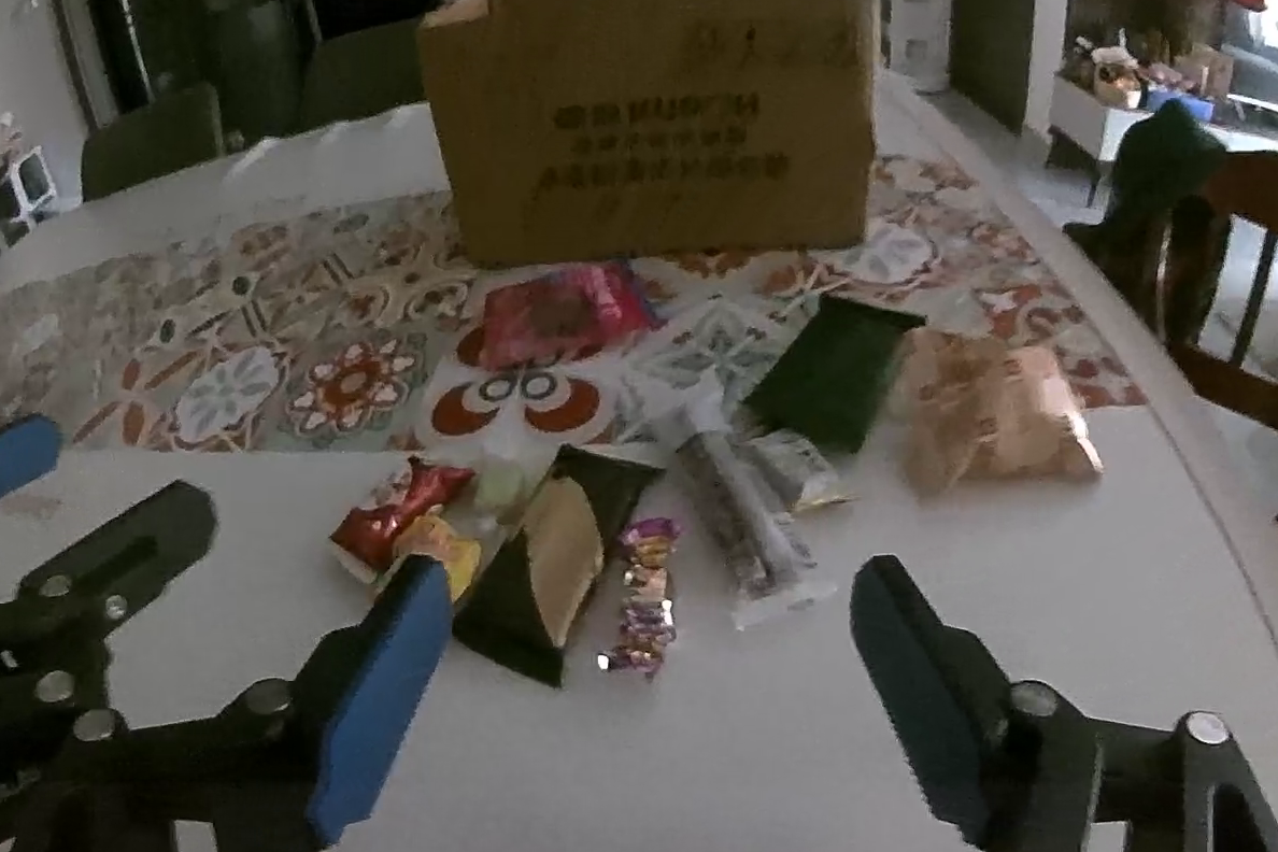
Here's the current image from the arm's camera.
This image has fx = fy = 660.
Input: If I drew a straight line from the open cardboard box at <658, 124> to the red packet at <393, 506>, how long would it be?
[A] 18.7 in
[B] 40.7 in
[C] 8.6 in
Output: [C]
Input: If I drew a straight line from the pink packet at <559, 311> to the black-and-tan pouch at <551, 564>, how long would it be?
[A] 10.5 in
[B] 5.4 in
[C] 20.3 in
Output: [B]
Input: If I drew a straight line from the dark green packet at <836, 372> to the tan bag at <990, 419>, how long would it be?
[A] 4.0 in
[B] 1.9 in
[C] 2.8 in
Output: [C]
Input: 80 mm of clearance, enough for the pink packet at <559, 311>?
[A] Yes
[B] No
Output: [A]
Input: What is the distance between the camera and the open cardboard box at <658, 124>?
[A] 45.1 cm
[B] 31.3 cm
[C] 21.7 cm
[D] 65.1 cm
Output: [B]
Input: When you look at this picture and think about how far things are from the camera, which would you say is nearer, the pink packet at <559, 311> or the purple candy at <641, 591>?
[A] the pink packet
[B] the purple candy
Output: [B]
